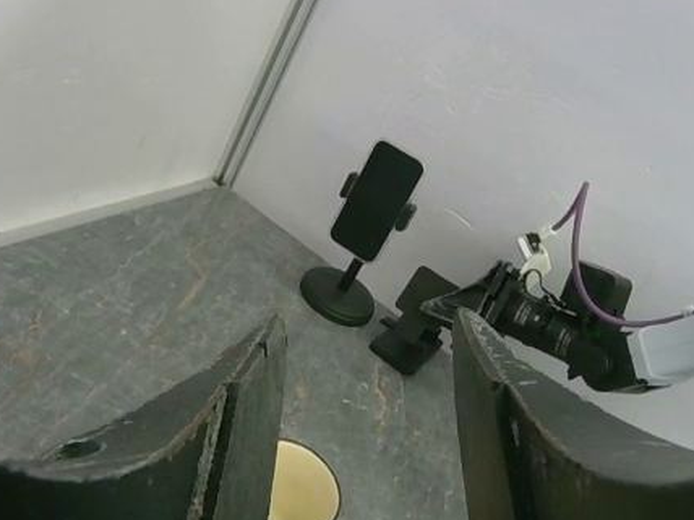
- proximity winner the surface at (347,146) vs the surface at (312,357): The surface at (312,357)
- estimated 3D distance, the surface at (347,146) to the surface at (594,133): 0.359 m
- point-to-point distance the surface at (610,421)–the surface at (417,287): 0.759 m
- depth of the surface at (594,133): 0.808 m
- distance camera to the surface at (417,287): 0.840 m
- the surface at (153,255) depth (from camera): 0.799 m
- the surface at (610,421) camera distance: 0.084 m
